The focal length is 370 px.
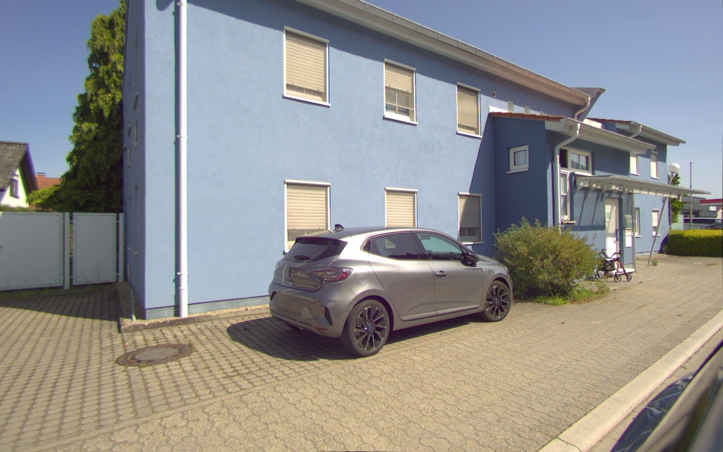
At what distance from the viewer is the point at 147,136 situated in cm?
561

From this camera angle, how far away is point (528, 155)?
9.68 metres

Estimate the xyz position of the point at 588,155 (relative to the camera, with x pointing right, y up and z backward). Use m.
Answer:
(6.58, 1.82, -10.65)

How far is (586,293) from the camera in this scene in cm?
755

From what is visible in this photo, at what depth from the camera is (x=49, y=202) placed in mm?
12725

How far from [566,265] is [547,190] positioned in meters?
2.51

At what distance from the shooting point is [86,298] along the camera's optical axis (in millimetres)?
7733

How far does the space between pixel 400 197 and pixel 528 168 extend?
12.1 feet

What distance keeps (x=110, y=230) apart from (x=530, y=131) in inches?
446

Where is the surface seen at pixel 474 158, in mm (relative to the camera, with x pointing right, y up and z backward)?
(3110, 1604, -9880)

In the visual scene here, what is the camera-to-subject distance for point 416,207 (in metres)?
8.69

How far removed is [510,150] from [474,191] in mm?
1522

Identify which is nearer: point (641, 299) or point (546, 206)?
point (641, 299)

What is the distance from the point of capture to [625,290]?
328 inches

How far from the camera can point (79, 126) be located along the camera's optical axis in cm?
1374

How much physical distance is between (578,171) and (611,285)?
9.51 feet

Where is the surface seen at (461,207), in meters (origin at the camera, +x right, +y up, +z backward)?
(2.68, 0.36, -9.59)

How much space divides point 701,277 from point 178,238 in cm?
1328

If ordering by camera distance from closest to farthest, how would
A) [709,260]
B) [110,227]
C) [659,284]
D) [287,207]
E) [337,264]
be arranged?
[337,264] → [287,207] → [659,284] → [110,227] → [709,260]

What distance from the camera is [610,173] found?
36.1 feet

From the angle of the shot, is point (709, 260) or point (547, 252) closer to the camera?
point (547, 252)

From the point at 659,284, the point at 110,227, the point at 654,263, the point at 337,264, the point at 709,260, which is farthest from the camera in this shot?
the point at 709,260

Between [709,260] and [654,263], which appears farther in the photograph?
[709,260]
